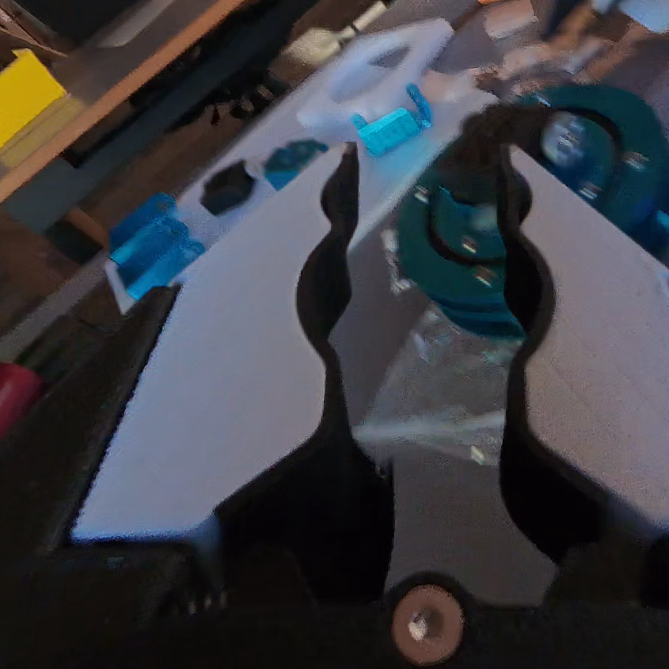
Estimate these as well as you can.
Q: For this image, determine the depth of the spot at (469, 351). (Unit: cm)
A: Somewhere near 31.7 centimeters.
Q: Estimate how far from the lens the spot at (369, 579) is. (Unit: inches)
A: Roughly 11.2 inches.
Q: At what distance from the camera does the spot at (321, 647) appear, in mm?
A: The camera is 57 millimeters from the spot at (321, 647).
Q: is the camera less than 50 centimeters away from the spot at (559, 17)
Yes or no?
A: yes
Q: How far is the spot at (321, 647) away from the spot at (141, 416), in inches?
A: roughly 1.4 inches
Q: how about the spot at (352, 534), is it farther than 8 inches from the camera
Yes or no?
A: yes
